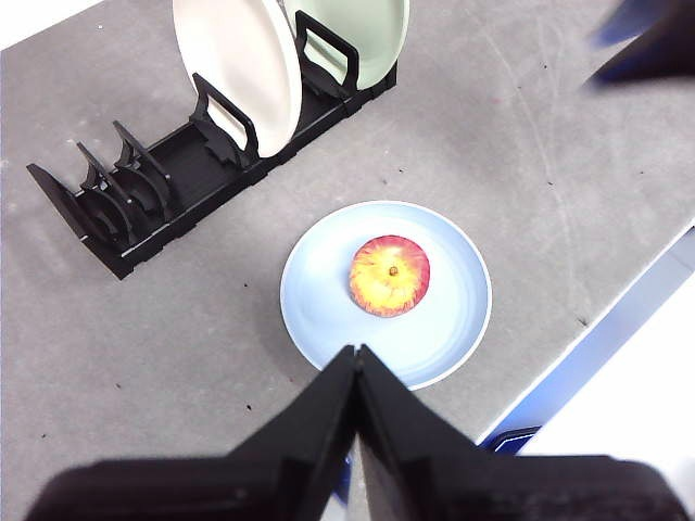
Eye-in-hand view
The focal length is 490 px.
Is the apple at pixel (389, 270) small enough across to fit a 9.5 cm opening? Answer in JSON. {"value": true}
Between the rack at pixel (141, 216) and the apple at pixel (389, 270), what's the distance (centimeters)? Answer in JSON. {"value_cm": 27}
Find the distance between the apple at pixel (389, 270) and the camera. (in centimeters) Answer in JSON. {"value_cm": 46}
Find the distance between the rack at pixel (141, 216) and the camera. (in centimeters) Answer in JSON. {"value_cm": 53}
